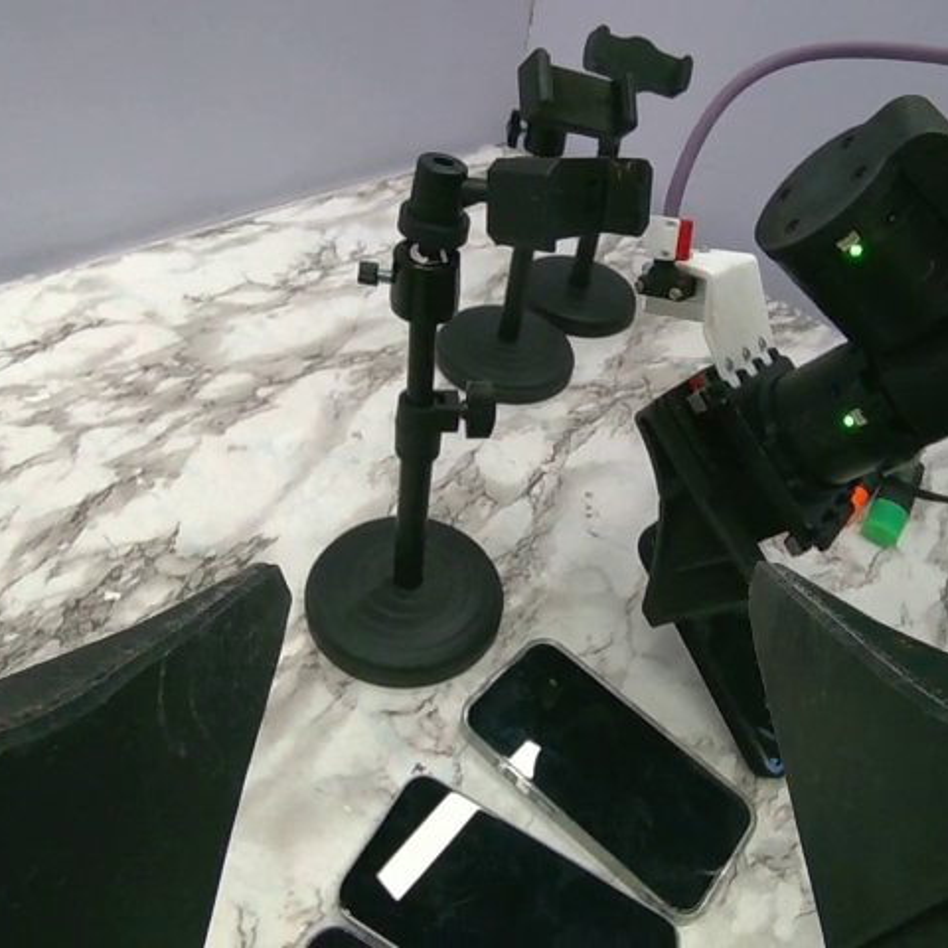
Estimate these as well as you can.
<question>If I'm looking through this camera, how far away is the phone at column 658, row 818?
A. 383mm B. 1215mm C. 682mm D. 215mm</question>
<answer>A.</answer>
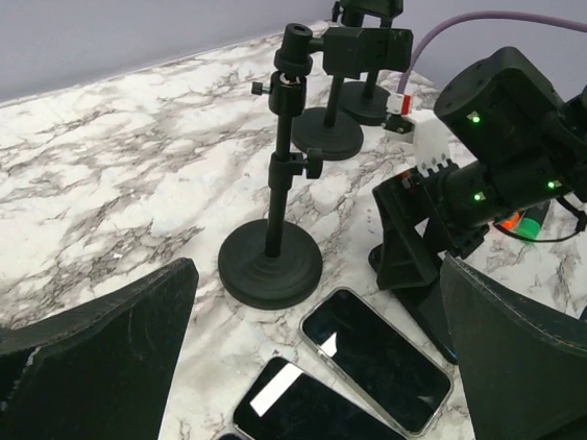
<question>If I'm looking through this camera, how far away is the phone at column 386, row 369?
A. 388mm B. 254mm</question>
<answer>A.</answer>
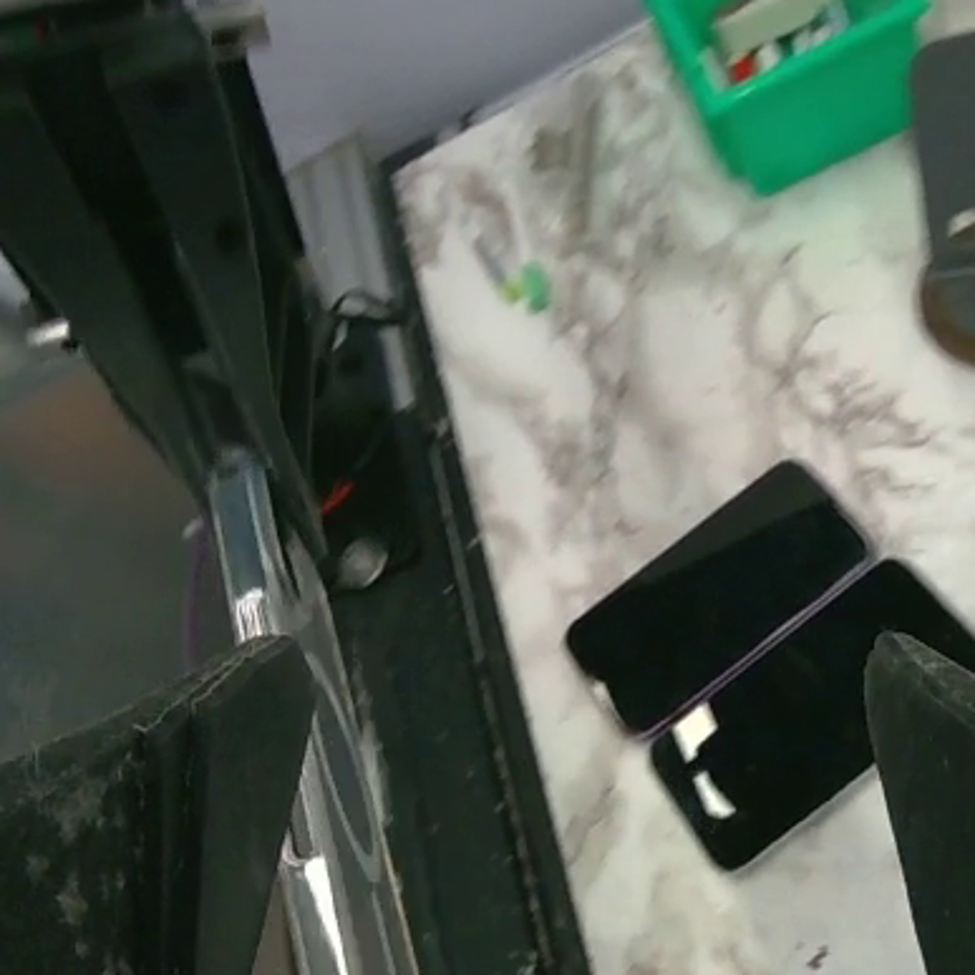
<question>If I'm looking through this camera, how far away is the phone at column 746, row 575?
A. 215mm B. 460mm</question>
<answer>B.</answer>
